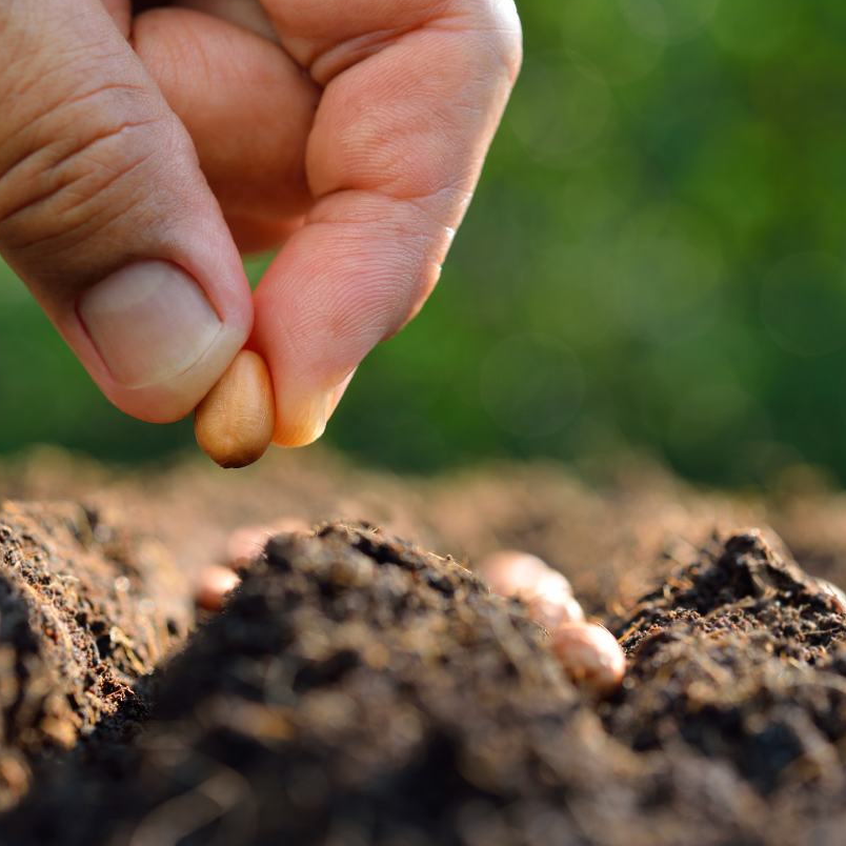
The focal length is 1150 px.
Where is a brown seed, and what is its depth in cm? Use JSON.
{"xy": [238, 414], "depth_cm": 11.6}
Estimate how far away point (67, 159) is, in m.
0.101
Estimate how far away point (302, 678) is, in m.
0.077
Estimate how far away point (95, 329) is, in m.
0.114
